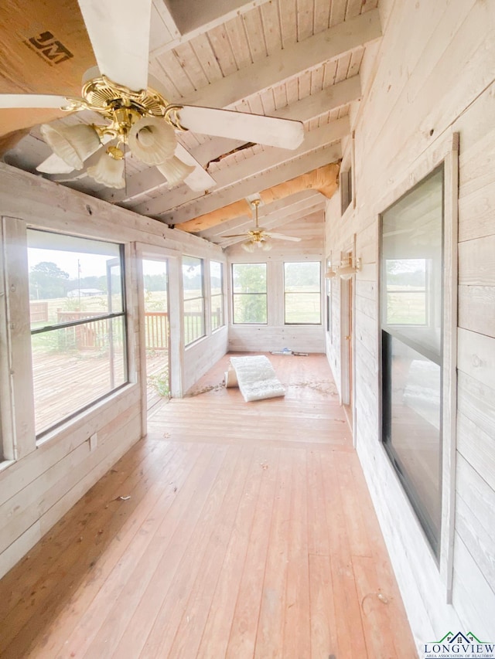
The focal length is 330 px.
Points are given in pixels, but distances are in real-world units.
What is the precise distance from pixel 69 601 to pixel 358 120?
12.9 ft

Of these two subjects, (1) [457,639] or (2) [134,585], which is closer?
(1) [457,639]

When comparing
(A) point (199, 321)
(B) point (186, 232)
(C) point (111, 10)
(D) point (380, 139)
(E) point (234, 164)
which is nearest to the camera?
(C) point (111, 10)

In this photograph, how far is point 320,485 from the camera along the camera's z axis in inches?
107

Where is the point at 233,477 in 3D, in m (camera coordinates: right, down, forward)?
(-0.12, 1.30, 2.86)

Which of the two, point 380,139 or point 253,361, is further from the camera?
point 253,361

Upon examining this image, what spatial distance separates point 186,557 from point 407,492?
54.2 inches

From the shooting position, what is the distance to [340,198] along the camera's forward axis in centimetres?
425

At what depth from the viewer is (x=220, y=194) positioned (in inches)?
165

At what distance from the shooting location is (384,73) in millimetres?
1937

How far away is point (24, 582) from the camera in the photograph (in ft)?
6.20

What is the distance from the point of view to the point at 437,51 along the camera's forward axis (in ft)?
3.93

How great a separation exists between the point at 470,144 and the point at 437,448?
3.52 ft

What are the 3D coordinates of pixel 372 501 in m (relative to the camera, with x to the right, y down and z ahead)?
(0.94, 1.30, 2.47)

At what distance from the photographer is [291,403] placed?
4.59 meters

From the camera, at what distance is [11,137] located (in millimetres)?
1646

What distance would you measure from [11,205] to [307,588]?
9.17 ft

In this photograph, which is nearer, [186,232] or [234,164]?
[234,164]

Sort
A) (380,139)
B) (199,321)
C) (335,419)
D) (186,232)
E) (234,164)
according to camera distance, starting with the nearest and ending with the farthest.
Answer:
1. (380,139)
2. (234,164)
3. (335,419)
4. (186,232)
5. (199,321)

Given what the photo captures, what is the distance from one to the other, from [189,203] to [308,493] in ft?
11.9

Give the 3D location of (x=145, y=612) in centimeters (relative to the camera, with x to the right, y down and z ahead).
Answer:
(-53, 147, 170)

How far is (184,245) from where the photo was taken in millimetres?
5055

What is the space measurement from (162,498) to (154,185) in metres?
2.68
